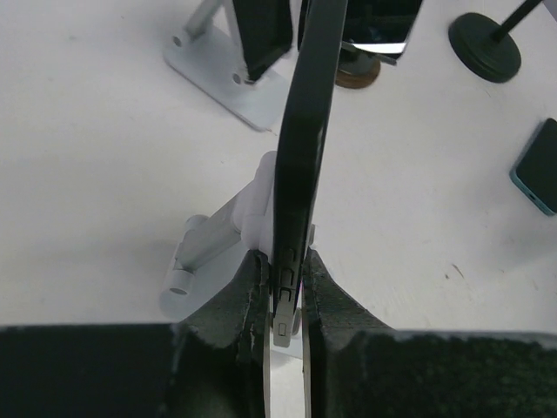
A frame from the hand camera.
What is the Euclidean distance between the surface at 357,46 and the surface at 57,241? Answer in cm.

About 28.6 centimeters

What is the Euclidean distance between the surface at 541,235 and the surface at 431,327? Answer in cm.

About 19.4 centimeters

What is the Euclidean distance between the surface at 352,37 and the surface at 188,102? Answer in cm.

About 15.6 centimeters

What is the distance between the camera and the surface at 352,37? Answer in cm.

About 33.5 centimeters

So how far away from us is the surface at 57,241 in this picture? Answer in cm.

About 24.4 centimeters

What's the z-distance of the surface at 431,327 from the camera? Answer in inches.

About 11.9 inches

